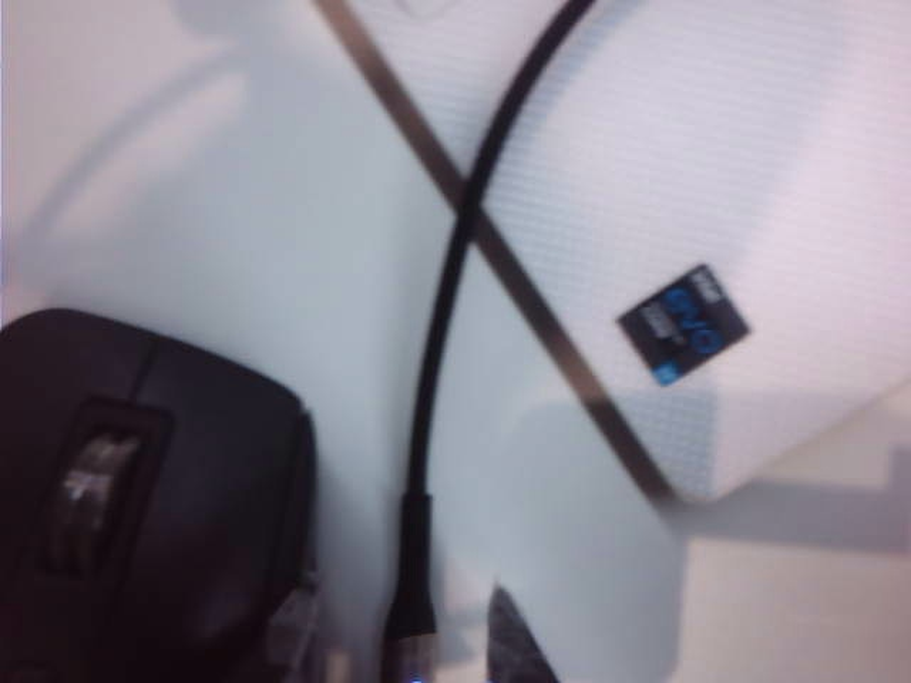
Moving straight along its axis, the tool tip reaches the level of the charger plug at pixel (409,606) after 0.01m.
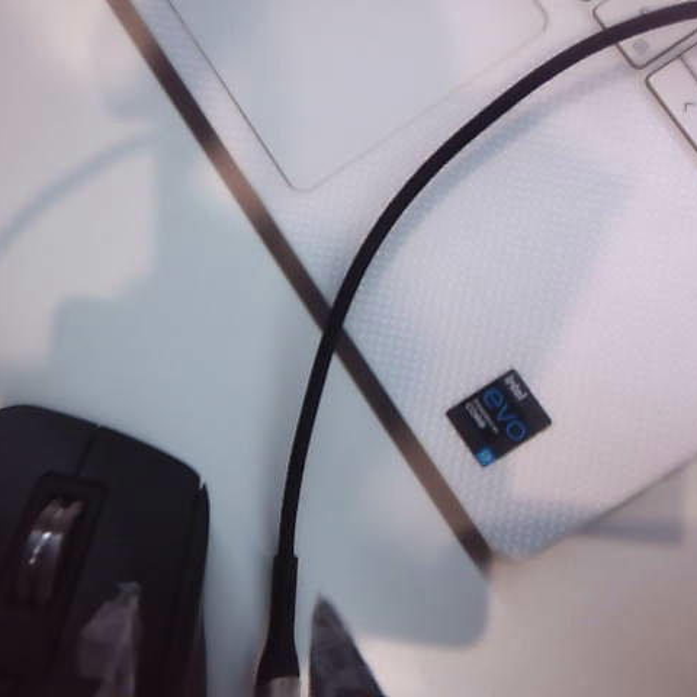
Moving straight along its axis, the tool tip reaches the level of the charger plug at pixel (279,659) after 0.02m.
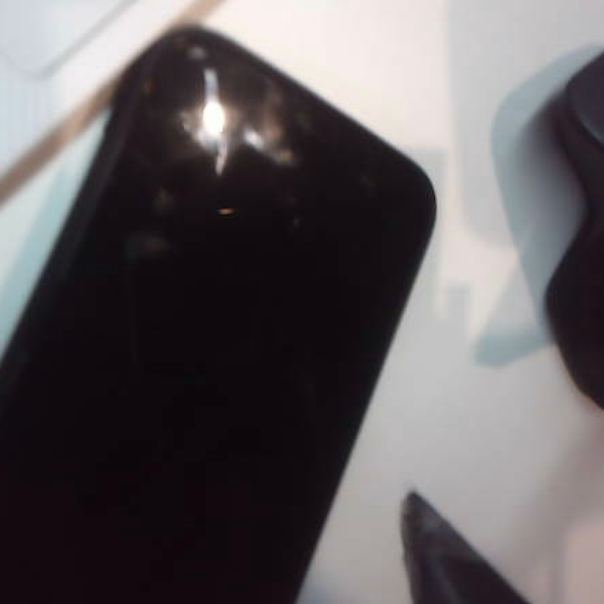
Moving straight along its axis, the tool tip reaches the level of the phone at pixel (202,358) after 0.04m.
